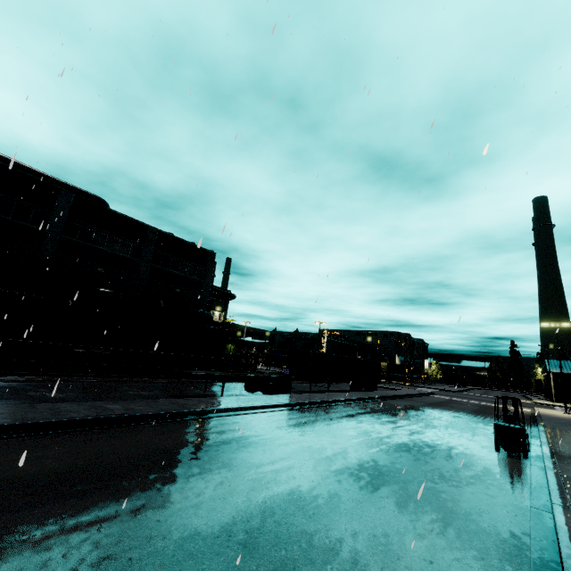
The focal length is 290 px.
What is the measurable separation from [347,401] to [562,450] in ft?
40.8

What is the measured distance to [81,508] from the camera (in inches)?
192

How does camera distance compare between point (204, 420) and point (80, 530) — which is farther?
point (204, 420)

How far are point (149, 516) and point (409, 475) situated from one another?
6.84 metres

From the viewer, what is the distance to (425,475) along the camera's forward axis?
27.3 feet

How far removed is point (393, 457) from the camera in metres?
9.71

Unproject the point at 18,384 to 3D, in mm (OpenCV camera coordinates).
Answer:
(-13688, 5050, 14625)

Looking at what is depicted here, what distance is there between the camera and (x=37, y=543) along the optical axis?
156 inches

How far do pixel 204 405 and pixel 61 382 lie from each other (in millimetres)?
9517

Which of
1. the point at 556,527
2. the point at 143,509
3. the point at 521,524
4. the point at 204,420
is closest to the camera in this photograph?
the point at 143,509

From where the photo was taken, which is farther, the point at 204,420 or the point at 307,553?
the point at 204,420

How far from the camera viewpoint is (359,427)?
13.8 metres

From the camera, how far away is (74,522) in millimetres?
4508

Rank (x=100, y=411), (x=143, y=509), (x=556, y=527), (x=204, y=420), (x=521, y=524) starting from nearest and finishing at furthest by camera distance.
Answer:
(x=143, y=509), (x=556, y=527), (x=521, y=524), (x=100, y=411), (x=204, y=420)

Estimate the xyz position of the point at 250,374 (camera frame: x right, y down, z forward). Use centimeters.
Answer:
(-264, 665, 2138)

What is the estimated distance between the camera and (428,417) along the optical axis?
1923cm

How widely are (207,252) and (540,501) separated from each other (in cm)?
3529

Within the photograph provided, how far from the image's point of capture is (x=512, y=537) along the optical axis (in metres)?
5.48

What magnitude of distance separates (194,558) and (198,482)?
244cm

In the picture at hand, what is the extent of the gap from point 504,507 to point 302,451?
206 inches

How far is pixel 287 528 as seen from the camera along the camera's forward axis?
496cm

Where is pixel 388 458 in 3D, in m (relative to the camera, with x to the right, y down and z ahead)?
(3.45, 5.77, 9.55)

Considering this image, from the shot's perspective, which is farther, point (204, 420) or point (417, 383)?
point (417, 383)
